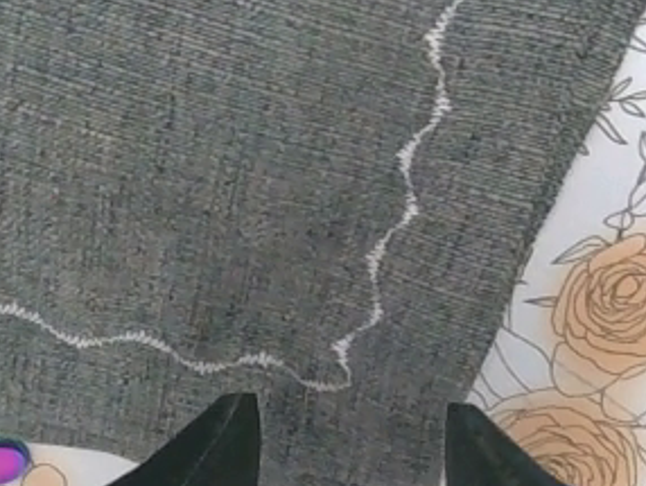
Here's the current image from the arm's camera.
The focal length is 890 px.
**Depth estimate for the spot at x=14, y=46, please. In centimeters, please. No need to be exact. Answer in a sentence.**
From where the picture was taken, the spot at x=14, y=46 is about 15 centimeters away.

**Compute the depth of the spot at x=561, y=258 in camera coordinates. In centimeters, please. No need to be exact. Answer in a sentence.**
Along the camera's viewing axis, the spot at x=561, y=258 is 16 centimeters out.

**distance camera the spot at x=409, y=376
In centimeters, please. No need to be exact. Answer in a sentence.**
Seen from the camera, the spot at x=409, y=376 lies at a depth of 17 centimeters.

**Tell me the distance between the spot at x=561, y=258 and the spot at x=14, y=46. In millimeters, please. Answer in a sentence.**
Going straight from the spot at x=561, y=258 to the spot at x=14, y=46 covers 100 millimeters.

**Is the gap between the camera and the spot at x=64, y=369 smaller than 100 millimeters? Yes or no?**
No.

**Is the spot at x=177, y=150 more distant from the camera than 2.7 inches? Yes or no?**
Yes.

